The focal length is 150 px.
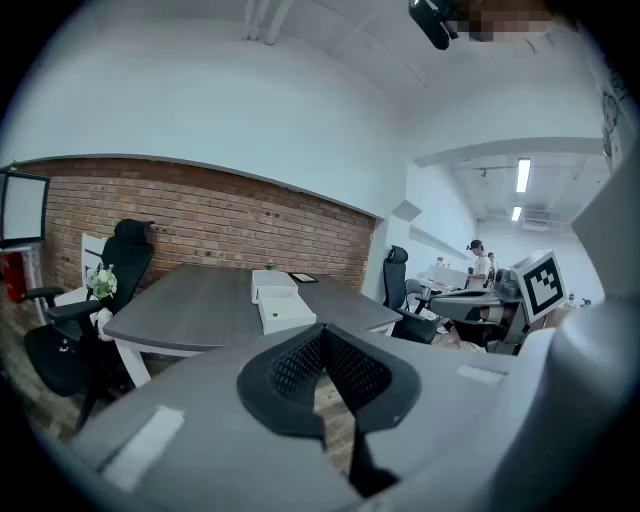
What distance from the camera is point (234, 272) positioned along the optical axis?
0.925m

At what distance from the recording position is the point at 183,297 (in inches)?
18.58

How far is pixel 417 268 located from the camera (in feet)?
6.747

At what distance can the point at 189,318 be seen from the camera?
0.374m

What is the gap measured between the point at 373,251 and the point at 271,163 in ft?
4.151

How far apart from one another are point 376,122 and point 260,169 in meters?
1.339

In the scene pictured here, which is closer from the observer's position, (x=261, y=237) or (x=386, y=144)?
(x=261, y=237)

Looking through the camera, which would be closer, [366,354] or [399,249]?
[366,354]

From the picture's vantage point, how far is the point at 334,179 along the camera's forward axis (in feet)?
3.694

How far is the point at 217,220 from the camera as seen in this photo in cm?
91.2

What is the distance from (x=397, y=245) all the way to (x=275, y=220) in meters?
1.255

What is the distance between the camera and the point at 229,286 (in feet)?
2.319

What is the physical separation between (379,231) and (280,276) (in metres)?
1.167

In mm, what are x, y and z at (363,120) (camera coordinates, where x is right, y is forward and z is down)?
(418, 1161, -1305)

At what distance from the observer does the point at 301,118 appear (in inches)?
35.87

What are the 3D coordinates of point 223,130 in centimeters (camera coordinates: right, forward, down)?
(-62.0, 70.1, -78.8)

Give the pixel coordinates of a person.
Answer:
(478, 264)
